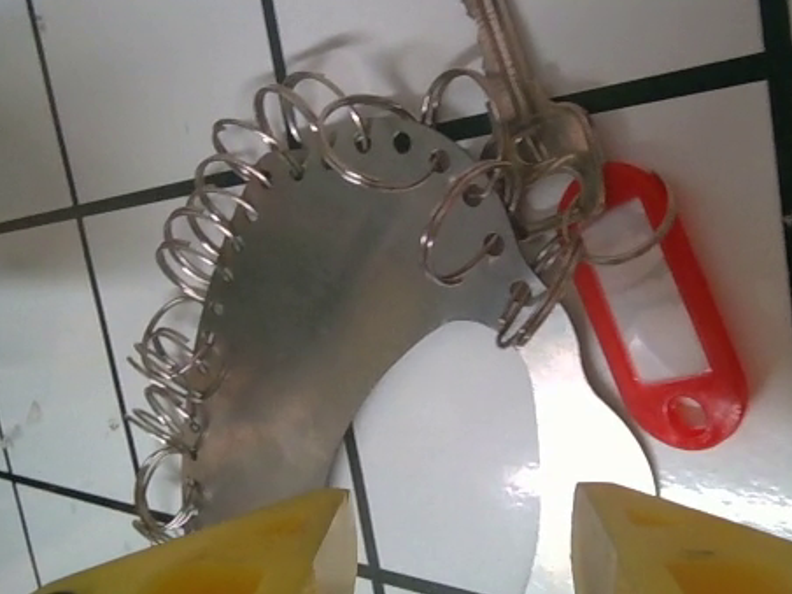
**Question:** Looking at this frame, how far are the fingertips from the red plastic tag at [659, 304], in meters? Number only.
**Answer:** 0.048

